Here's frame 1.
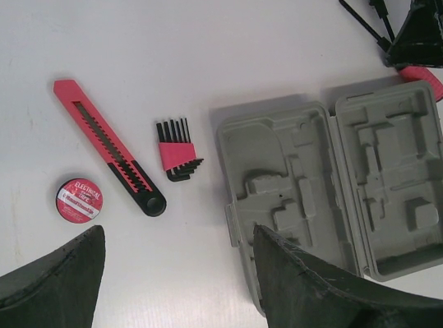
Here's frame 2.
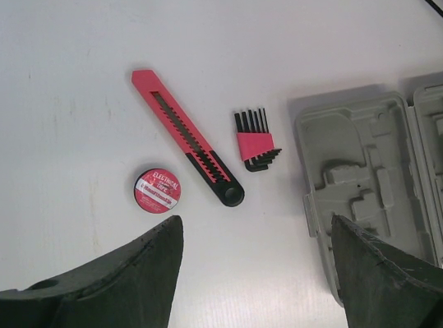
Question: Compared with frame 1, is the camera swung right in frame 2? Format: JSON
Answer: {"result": "no"}

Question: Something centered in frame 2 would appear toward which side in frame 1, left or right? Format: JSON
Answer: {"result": "left"}

